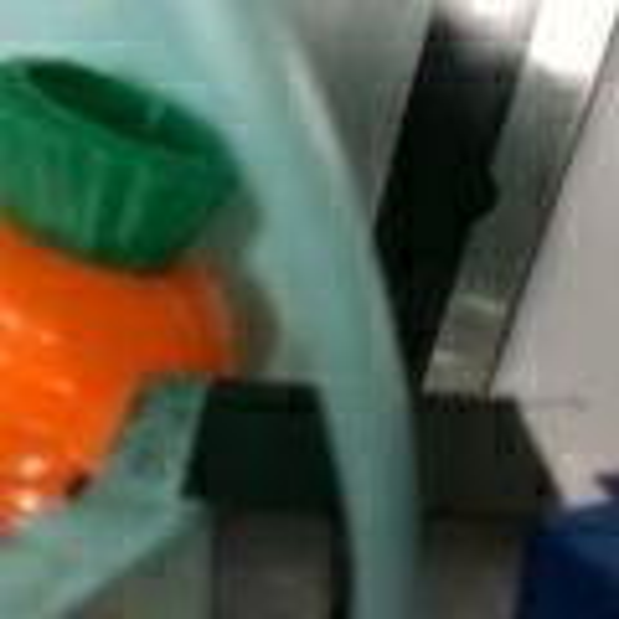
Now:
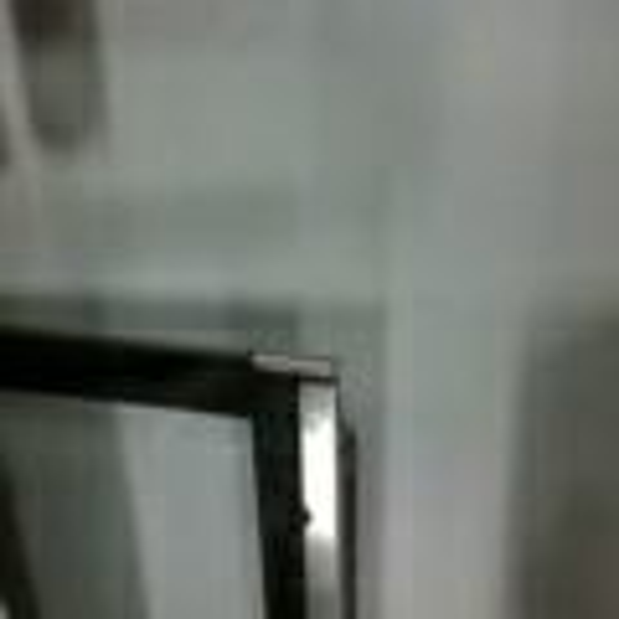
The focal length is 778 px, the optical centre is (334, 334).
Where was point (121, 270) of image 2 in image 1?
out of view
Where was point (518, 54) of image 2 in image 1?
out of view
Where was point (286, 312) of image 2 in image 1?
out of view
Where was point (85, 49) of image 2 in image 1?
out of view
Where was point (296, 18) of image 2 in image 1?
out of view
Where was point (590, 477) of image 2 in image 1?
out of view
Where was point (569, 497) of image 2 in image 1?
out of view
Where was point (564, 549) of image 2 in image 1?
out of view
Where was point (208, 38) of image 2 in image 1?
out of view
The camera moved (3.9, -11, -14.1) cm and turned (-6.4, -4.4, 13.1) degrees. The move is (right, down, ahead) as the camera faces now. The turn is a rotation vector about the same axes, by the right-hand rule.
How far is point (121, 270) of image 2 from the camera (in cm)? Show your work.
Match in image 1: out of view, so can't triangulate
Estimated depth ≈ 28.9 cm
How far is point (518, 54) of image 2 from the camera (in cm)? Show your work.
Match in image 1: out of view, so can't triangulate
Estimated depth ≈ 24.4 cm
